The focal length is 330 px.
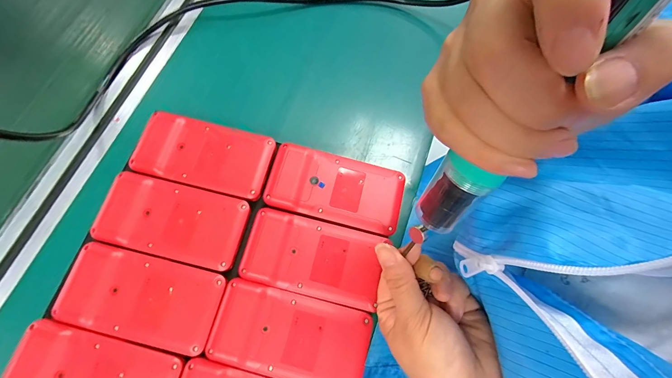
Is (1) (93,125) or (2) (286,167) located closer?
(2) (286,167)

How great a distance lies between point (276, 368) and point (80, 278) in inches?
6.65

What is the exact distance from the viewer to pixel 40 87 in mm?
541

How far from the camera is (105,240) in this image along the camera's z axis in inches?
10.65

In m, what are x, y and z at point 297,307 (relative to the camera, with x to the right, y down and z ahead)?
(-0.031, 0.094, 0.262)

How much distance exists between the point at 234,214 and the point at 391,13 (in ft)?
0.995

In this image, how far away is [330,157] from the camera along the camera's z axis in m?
0.305

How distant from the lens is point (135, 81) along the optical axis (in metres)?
0.379

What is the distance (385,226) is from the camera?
0.288 metres

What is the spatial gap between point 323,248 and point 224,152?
0.126m

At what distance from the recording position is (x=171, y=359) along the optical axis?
248 millimetres

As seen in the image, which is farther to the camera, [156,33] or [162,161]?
[156,33]

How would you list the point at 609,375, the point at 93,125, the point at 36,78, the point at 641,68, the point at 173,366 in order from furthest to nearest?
1. the point at 36,78
2. the point at 93,125
3. the point at 173,366
4. the point at 609,375
5. the point at 641,68

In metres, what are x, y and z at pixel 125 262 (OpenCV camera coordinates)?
(-0.170, 0.060, 0.266)

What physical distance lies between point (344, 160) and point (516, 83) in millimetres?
202

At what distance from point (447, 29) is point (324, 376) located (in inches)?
15.53

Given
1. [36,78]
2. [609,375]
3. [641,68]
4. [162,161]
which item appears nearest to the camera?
[641,68]

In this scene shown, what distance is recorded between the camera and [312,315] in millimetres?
260

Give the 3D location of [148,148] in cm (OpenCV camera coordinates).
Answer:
(-16.9, -3.7, 29.7)

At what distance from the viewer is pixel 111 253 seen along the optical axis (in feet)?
0.879

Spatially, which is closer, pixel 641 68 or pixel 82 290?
pixel 641 68

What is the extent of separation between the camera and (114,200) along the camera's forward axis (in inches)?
11.00

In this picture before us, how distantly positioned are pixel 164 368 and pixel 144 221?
0.380 ft
